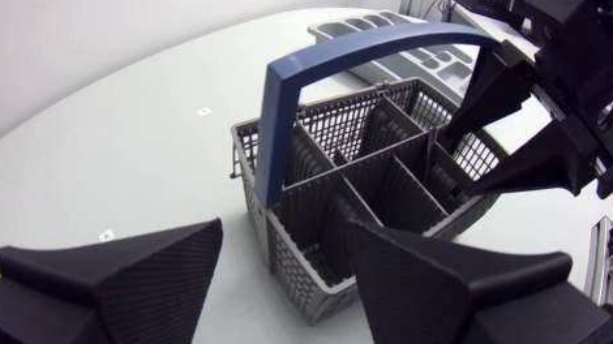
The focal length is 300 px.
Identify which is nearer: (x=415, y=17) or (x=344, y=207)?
(x=344, y=207)

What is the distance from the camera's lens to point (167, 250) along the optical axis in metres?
0.065

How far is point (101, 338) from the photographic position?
3.6 centimetres

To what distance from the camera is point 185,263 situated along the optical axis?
7.6 cm

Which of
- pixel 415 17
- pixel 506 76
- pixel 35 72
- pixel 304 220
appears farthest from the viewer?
pixel 415 17

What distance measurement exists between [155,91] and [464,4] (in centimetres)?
129.2

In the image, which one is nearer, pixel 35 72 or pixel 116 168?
pixel 116 168

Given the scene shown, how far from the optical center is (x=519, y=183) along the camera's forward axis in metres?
0.151

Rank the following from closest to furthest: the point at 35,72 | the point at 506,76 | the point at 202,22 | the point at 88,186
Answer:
the point at 506,76 < the point at 88,186 < the point at 35,72 < the point at 202,22

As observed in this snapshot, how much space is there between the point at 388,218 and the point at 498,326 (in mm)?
243

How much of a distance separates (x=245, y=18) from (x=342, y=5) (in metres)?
0.417

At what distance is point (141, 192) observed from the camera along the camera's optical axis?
31.6 centimetres

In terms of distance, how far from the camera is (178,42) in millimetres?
593

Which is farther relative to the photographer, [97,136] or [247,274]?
[97,136]

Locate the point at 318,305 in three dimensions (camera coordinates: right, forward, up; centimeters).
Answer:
(1.0, 18.7, -9.1)

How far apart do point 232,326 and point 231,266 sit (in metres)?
0.061

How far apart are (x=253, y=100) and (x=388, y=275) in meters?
0.410

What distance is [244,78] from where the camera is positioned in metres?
0.487

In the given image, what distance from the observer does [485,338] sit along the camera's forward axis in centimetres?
3.4

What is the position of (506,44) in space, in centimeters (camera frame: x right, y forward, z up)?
(16.9, 18.8, 10.1)

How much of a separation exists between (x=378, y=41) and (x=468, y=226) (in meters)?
0.242

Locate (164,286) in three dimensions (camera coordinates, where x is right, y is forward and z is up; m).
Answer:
(-0.034, 0.063, -0.029)

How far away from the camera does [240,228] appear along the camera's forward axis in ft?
0.984
